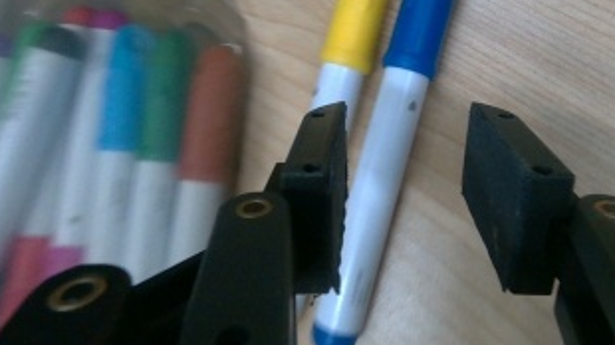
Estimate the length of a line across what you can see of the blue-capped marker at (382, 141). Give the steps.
Real size ≈ 1.4 cm
Opposite edges: (365, 136), (409, 149)
Size in pixels = √((409 - 365)² + (149 - 136)²) = 46 px
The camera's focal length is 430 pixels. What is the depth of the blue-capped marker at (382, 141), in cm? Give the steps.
Depth = focal length · real size / size in pixels = 430 · 1.4 / 46 = 13.1 cm
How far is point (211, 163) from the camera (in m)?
0.144
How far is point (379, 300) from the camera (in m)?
0.139
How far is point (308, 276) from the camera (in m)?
0.080
